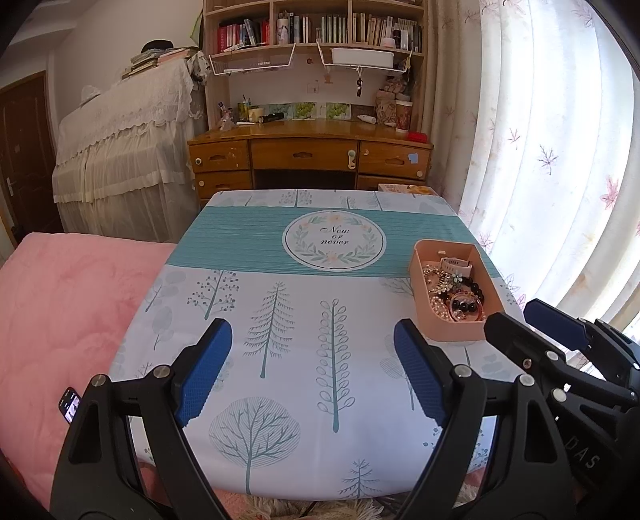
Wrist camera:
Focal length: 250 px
1. What's the distance to point [223, 259] from the camera position in inches? Tell me briefly.
Approximately 16.7 in.
2. What's the range from the camera to point [418, 177] in inches? Tell me briefly.
Somewhere near 40.2 in.
3. What depth would a depth sensor at the camera report for point [161, 189] in inches? Tell me briefly.
I'd say 41.5 in.
4. Point [374, 134] is how far from the camera in inches? Tell me briefly.
I'd say 39.3 in.
5. Point [408, 390] and point [228, 193]: how much farther off is the second one in inches? Tell me briefly.
16.1 in more distance.
6. Tell me the distance from the viewpoint to point [469, 288]. Use inches. Tell me briefly.
Looks like 13.9 in.
